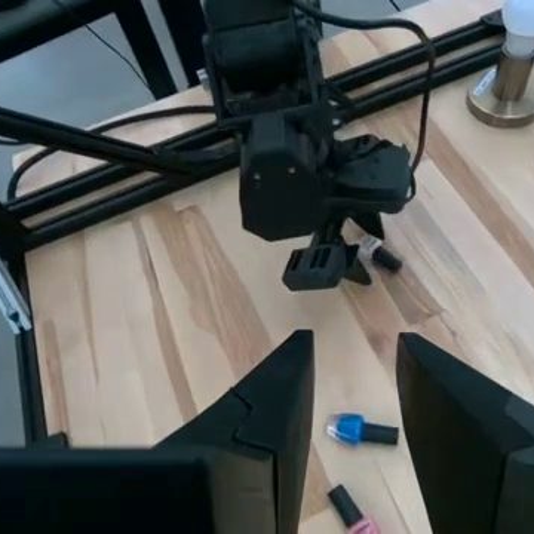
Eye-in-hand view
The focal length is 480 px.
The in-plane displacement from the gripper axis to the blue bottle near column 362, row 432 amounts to 34 millimetres right and 223 millimetres down.
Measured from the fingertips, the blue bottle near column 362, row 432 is 334 millimetres away.
